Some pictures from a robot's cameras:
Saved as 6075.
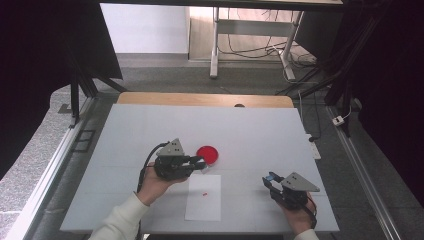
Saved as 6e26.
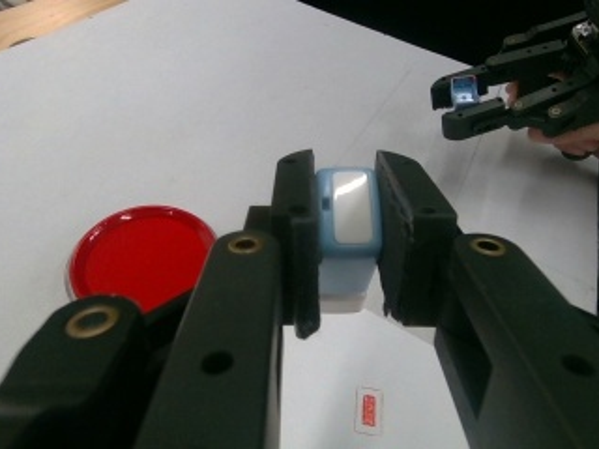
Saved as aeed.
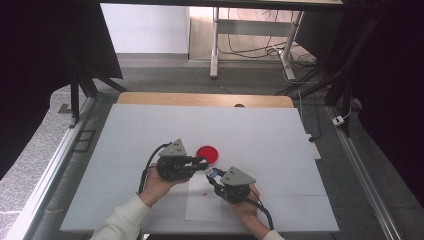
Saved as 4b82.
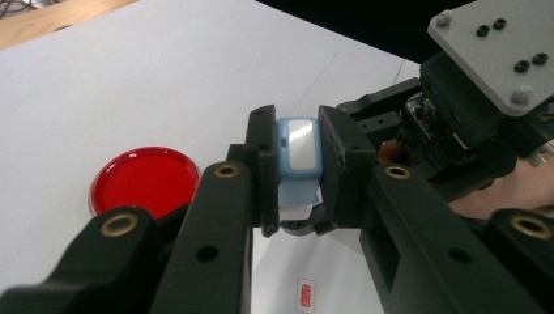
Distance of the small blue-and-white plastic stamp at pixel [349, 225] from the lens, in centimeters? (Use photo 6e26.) The depth is 10.2 cm.
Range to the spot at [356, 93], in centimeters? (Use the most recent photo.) Around 36.5 cm.
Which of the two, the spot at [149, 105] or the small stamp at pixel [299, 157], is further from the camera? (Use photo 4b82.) The more distant is the spot at [149, 105].
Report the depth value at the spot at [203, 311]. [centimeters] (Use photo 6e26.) Looks like 6.2 cm.
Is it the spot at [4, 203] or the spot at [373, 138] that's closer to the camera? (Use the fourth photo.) The nearer one is the spot at [373, 138].
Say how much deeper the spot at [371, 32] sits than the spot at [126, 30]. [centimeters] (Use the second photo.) 7.5 cm behind.
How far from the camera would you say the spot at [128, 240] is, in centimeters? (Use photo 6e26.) That's 22.9 cm.
